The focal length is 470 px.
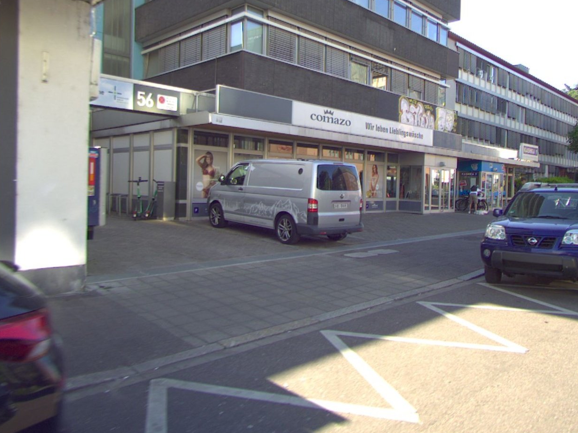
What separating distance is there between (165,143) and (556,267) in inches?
444

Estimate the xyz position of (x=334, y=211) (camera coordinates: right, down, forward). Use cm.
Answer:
(103, -10, 1051)

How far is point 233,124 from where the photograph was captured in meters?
13.2

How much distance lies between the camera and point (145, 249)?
9199mm

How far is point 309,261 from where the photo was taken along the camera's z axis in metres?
8.81

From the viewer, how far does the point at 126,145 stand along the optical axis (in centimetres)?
1646

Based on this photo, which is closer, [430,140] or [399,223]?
[399,223]

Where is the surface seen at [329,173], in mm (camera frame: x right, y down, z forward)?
(909, -926, 10483)

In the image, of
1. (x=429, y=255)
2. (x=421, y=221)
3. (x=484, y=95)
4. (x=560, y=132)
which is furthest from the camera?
(x=560, y=132)

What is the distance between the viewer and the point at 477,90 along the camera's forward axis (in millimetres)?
49364

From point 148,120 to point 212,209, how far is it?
4.22 metres

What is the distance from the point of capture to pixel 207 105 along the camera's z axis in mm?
14381

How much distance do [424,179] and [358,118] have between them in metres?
5.45

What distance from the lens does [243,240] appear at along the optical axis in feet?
35.4

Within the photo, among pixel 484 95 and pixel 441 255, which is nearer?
pixel 441 255

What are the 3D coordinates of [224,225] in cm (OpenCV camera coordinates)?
(-179, 24, 1308)

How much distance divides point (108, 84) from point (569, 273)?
1117 centimetres

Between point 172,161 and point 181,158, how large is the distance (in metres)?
0.41

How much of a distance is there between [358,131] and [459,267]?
9.65m

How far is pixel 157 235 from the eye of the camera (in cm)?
1094

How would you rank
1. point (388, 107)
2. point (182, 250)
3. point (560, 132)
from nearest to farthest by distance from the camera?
point (182, 250) → point (388, 107) → point (560, 132)

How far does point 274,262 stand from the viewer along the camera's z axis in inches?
334

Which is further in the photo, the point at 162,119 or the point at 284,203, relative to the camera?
the point at 162,119
